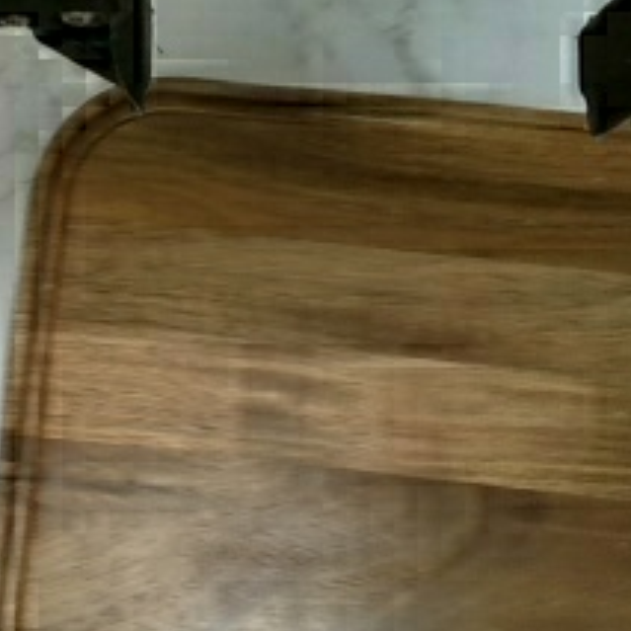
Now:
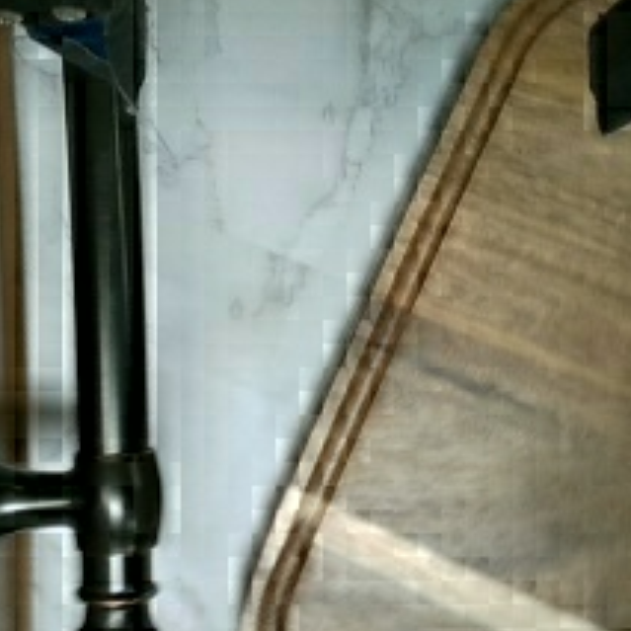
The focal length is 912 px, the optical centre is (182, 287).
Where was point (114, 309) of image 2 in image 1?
out of view
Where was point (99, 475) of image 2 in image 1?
out of view
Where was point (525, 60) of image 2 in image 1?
[71, 200]
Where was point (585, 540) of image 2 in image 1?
[249, 593]
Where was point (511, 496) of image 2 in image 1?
[175, 576]
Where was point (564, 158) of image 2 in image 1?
[127, 269]
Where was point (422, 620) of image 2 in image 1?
out of view
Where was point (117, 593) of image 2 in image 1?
out of view
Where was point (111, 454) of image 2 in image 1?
out of view
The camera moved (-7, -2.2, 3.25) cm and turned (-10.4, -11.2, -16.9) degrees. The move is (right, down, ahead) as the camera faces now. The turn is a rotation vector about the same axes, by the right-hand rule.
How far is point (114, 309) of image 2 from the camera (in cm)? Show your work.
In image 1: out of view, so can't triangulate
Depth by eye: about 26.1 cm
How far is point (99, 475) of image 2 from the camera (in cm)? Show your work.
In image 1: out of view, so can't triangulate
Depth by eye: about 25.8 cm
